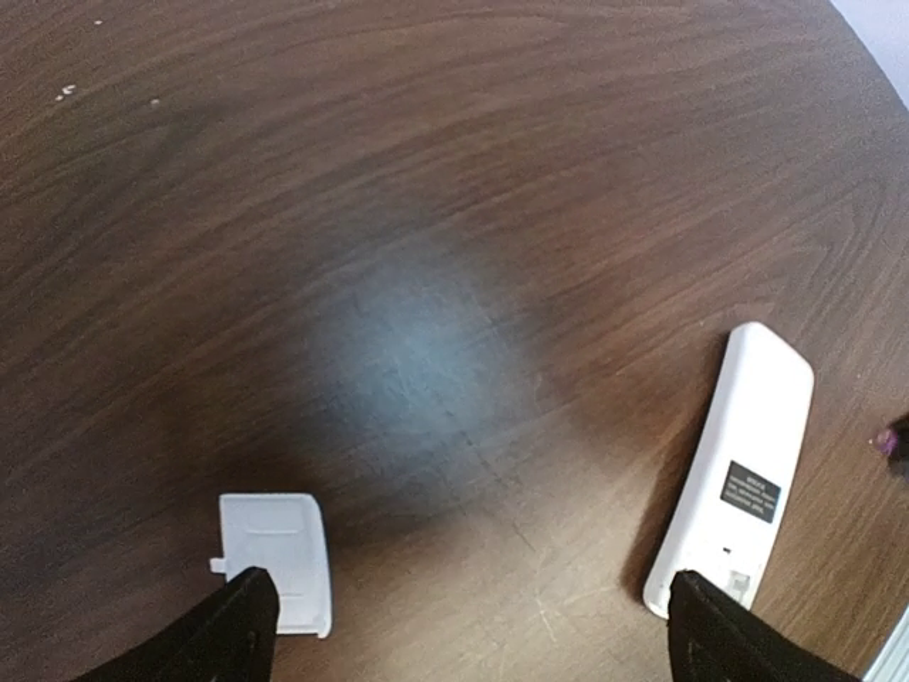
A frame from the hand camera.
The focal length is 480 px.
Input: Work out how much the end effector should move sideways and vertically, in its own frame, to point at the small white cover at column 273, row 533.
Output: 6.4 centimeters left; 2.3 centimeters down
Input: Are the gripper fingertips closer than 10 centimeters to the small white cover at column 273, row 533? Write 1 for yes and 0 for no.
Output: 1
